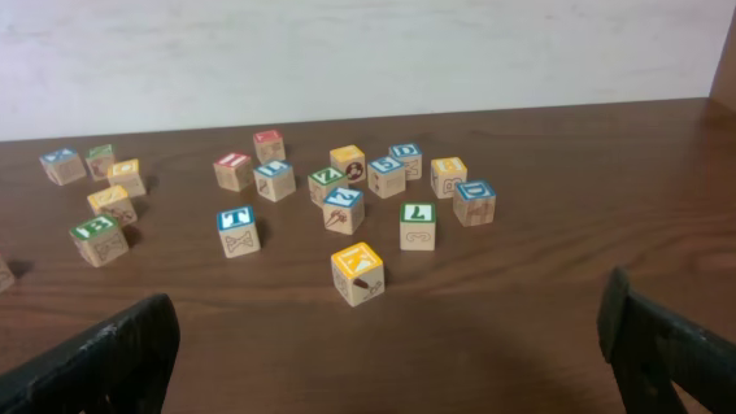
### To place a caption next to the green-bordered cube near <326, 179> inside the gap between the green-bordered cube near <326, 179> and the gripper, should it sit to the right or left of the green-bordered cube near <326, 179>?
right

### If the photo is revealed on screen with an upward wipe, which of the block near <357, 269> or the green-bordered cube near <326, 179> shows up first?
the block

